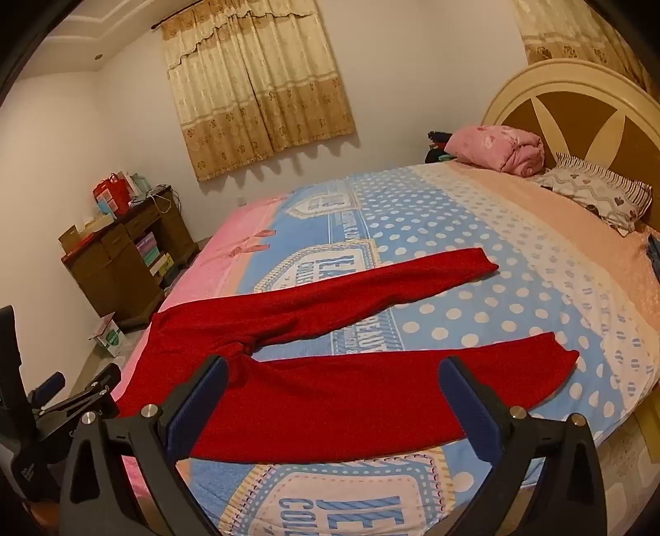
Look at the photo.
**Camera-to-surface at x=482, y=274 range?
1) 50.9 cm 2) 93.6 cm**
1

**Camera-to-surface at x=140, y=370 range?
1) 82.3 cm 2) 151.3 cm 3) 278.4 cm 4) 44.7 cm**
4

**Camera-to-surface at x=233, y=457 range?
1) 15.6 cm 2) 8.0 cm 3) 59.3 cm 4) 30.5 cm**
4

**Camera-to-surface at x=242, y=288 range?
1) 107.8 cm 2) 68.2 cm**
2

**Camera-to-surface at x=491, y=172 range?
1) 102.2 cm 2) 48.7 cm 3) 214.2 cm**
1

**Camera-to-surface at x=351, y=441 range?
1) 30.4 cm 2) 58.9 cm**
1

